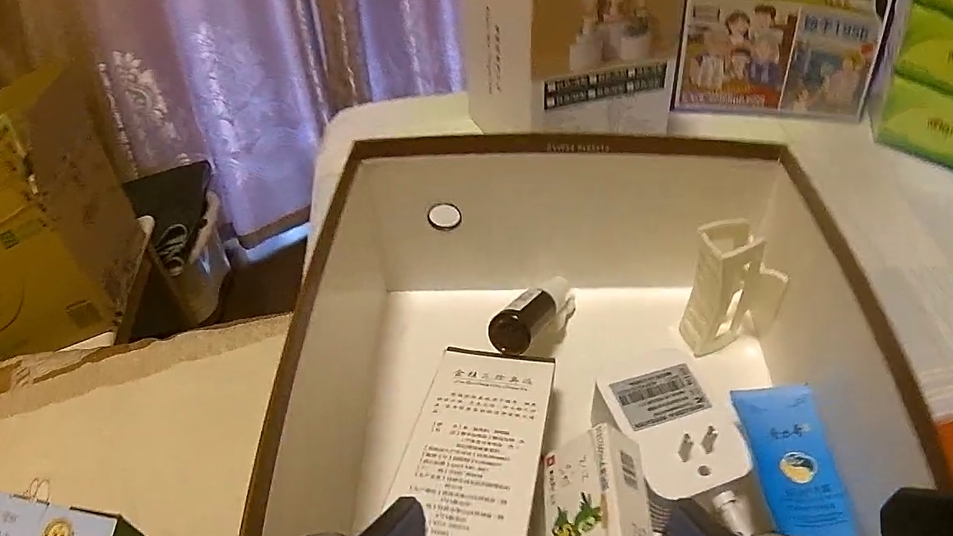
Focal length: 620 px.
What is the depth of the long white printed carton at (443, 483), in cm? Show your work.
Physical size ≈ 5.8 cm
Edges: (394, 476), (533, 498)
Size in pixels = sqrt((533 - 394)^2 + (498 - 476)^2) = 141 px
Depth = focal length * physical size / size in pixels = 620 * 5.8 / 141 = 25.5 cm
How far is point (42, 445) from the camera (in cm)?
62.3
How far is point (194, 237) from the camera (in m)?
1.206
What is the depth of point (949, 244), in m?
0.452
